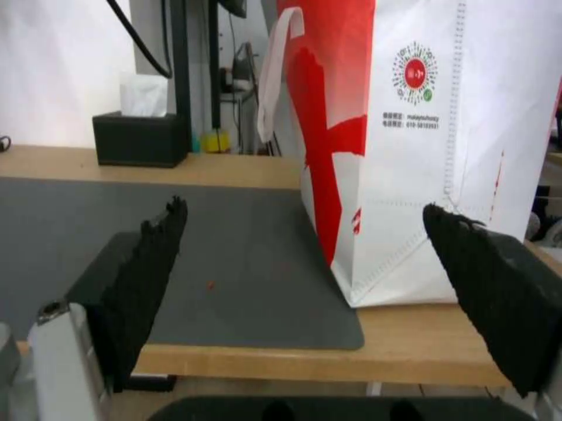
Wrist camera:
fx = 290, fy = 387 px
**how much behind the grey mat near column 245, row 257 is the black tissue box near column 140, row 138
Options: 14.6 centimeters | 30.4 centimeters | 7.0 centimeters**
30.4 centimeters

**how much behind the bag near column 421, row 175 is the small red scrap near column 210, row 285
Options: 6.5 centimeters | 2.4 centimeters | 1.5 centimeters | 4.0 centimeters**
6.5 centimeters

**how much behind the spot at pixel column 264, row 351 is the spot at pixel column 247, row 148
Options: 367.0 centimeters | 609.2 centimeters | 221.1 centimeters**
221.1 centimeters

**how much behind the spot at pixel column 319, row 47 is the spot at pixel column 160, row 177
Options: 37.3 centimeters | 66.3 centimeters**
37.3 centimeters

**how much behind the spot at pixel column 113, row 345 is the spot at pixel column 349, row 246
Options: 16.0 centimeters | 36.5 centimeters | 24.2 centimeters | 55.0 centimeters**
24.2 centimeters

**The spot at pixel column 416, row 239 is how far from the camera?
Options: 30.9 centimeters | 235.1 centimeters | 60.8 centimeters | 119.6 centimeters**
30.9 centimeters

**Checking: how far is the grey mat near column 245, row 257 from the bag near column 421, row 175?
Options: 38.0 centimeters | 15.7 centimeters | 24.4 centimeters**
24.4 centimeters

